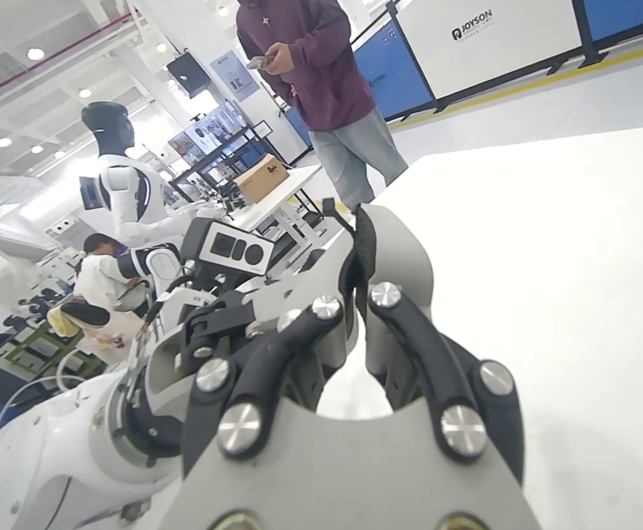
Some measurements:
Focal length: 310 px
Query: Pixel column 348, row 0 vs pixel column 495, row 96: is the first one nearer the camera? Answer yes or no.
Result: No
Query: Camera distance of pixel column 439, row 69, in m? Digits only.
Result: 2.36
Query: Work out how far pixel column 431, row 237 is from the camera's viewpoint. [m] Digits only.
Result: 0.43
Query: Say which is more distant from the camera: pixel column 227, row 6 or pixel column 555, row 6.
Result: pixel column 227, row 6
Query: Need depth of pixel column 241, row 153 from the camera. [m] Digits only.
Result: 3.82
